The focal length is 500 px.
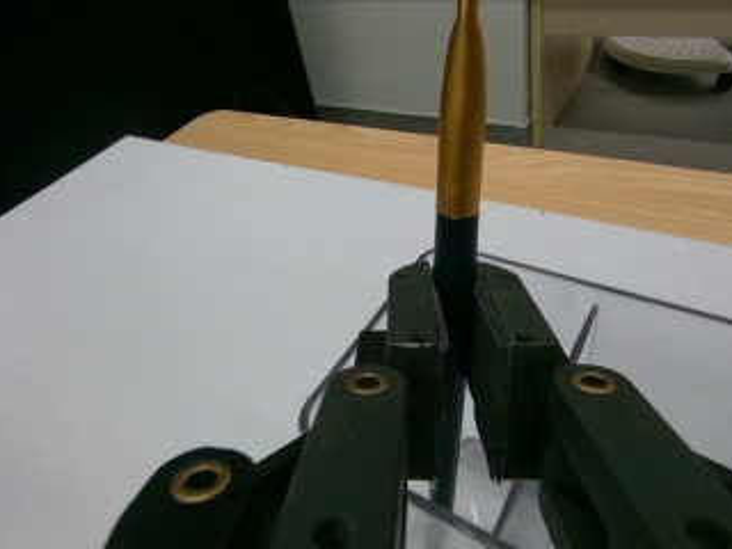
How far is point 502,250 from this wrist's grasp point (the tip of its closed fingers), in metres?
0.17

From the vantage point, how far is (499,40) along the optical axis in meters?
1.24

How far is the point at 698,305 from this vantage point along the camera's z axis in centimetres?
21.2

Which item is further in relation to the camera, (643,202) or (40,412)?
(643,202)

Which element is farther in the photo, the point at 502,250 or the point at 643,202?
the point at 643,202

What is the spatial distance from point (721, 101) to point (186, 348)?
1.67 metres

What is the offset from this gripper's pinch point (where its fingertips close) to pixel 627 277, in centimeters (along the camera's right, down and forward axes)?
(11.0, -0.5, 12.2)

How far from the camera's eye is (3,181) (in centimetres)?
95.3

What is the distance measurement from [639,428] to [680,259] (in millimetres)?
216

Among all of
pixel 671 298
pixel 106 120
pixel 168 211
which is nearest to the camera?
pixel 671 298

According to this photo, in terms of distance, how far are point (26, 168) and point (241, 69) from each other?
23.31 inches

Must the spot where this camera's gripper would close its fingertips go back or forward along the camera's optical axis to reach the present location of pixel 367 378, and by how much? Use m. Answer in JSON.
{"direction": "back", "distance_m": 0.040}

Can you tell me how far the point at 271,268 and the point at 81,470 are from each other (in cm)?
13.4

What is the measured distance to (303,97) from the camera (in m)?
1.43

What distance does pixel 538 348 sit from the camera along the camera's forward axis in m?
0.07

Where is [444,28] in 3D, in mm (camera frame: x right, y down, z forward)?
(208, -640, 1276)

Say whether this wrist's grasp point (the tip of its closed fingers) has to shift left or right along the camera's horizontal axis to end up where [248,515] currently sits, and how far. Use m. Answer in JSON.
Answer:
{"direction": "left", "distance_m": 0.031}

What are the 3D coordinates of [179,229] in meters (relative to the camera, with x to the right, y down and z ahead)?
(-0.127, -0.031, 0.353)

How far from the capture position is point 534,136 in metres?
1.37

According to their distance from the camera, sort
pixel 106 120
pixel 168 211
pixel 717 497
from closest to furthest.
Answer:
1. pixel 717 497
2. pixel 168 211
3. pixel 106 120

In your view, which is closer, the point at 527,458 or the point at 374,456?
the point at 374,456

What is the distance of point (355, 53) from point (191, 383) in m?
1.39

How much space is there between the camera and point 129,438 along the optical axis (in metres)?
0.23

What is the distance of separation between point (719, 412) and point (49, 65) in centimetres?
115.7

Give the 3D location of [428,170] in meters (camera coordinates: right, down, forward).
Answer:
(0.048, -0.078, 0.372)

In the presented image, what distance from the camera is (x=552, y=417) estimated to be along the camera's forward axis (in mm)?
69

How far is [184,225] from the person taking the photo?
355 mm
